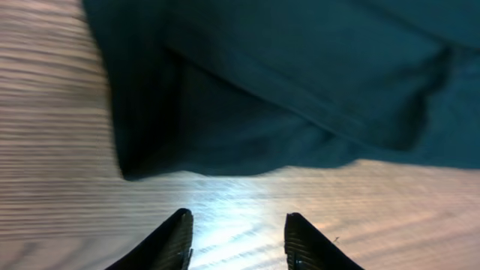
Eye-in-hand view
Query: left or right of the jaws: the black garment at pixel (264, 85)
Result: right
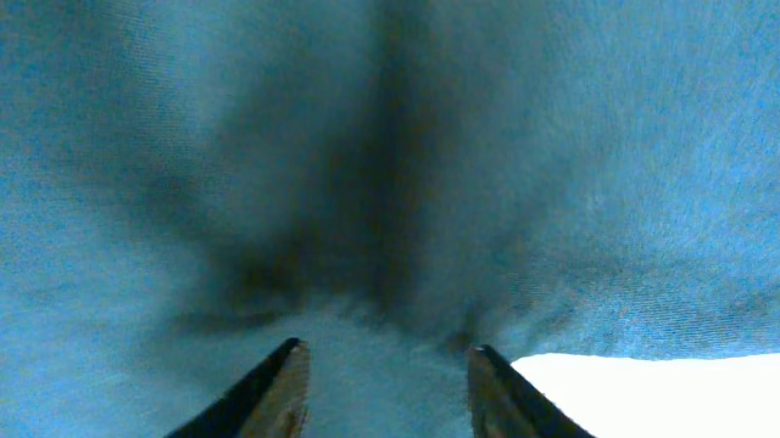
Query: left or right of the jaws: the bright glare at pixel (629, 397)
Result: right
